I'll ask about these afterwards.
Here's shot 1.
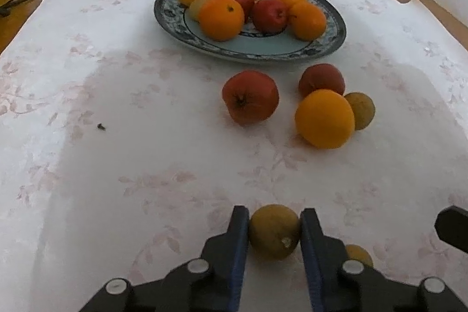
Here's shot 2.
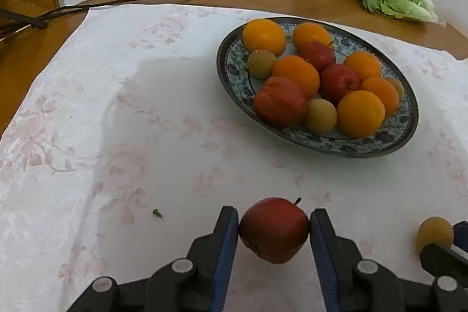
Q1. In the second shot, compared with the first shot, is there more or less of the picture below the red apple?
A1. Less.

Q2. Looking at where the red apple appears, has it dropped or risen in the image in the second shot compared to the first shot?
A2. Dropped.

